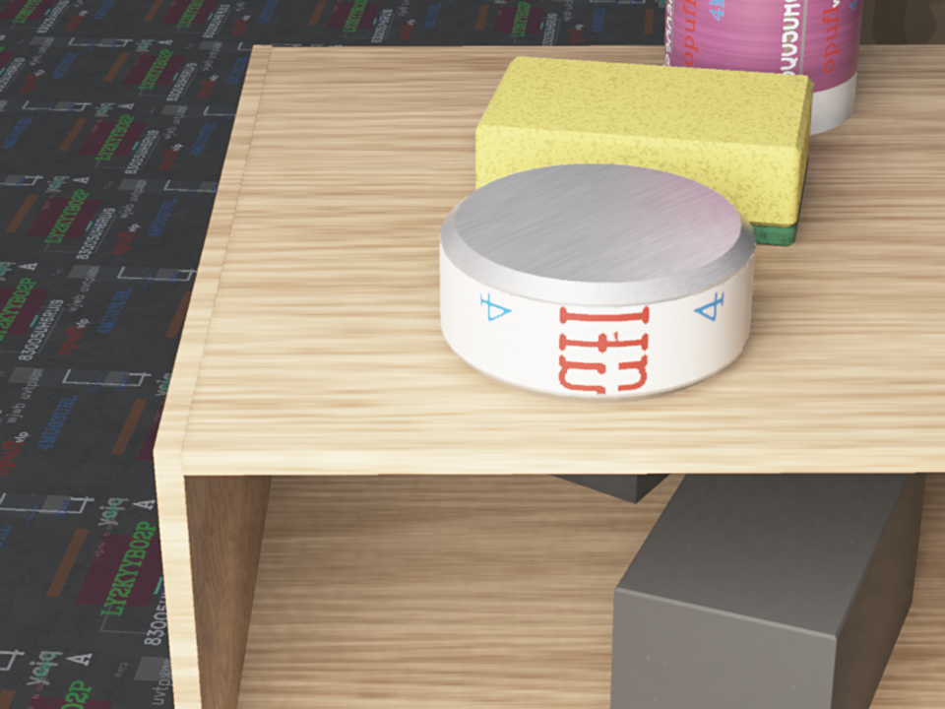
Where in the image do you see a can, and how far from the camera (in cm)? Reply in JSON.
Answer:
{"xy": [597, 282], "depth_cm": 56.3}

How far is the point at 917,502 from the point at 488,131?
0.598 feet

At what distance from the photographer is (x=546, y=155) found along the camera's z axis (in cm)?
66.2

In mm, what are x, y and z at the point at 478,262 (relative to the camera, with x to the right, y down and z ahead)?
(2, -24, 576)

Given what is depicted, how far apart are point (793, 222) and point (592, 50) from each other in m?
0.175

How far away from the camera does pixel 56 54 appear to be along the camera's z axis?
14.663ft

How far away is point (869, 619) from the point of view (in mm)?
651

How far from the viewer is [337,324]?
0.619 meters

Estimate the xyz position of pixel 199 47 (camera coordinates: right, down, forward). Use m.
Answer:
(-0.555, -0.623, 4.501)

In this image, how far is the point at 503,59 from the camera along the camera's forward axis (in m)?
0.802

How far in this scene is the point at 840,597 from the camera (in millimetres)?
618

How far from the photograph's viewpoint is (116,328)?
3415 mm

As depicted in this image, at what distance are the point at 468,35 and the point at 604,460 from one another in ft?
13.303

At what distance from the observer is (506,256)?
1.891 ft

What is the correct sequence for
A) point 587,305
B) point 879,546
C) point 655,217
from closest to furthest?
point 587,305, point 655,217, point 879,546

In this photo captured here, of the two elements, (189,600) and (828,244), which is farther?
(828,244)

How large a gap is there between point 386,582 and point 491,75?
18.4cm

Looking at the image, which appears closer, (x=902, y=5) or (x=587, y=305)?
(x=587, y=305)

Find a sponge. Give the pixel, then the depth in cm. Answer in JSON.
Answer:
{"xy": [659, 129], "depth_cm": 66.1}
